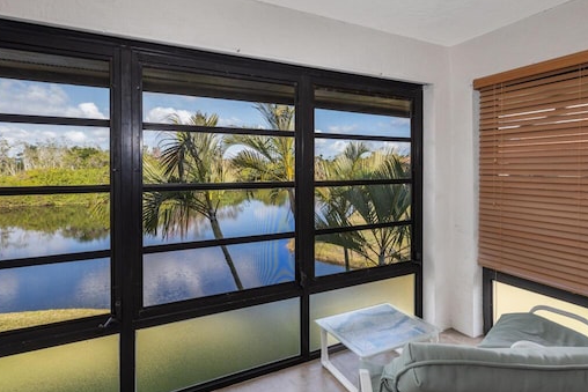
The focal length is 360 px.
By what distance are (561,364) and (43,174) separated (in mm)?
2293

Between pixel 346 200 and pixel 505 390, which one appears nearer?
pixel 505 390

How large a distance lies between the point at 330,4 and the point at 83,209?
1.91m

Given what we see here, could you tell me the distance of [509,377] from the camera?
103cm

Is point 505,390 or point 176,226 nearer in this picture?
point 505,390

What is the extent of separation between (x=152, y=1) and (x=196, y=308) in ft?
5.88

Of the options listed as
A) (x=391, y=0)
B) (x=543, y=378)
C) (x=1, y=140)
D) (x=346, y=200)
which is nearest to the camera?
(x=543, y=378)

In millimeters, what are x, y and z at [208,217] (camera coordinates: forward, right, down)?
(2314, -537, 136)

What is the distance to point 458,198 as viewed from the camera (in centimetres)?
302

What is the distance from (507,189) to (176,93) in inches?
95.2

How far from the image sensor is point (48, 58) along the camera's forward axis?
6.15 feet

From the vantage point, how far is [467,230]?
2.97 m

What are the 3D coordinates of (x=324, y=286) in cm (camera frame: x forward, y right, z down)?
(272, 23, 66)

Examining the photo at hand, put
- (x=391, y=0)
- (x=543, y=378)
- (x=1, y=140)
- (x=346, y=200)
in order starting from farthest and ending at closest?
(x=346, y=200), (x=391, y=0), (x=1, y=140), (x=543, y=378)

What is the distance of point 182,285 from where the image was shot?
7.41 feet

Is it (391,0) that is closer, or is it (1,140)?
(1,140)

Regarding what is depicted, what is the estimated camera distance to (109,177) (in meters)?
2.02

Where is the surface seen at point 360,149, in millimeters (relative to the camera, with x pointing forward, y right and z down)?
(2841, 523, -366)

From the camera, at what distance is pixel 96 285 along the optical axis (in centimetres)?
204

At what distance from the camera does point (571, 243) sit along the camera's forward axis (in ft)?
7.69

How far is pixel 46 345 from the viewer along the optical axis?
192cm

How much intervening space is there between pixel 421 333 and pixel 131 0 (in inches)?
100

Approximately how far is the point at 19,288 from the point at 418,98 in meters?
2.99
